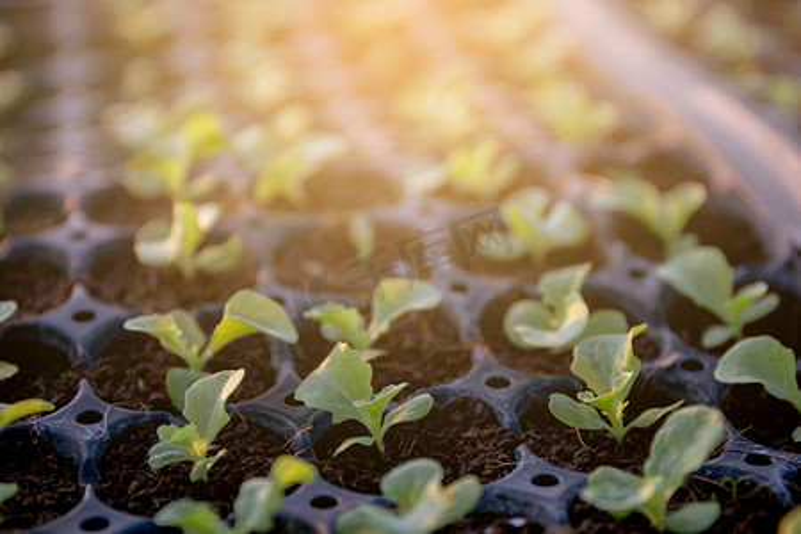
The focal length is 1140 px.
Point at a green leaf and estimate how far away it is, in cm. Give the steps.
Pixel: (250, 321)
Endpoints: (212, 333), (285, 312)
Size in the image = √((285 - 212)² + (333 - 312)²) = 76 px
Actual size ≈ 1.6 cm
Depth = focal length · actual size / size in the image = 1140 · 1.6 / 76 = 24.0 cm
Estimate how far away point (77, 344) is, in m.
0.260
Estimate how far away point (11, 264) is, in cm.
29.6
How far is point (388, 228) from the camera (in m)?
0.313
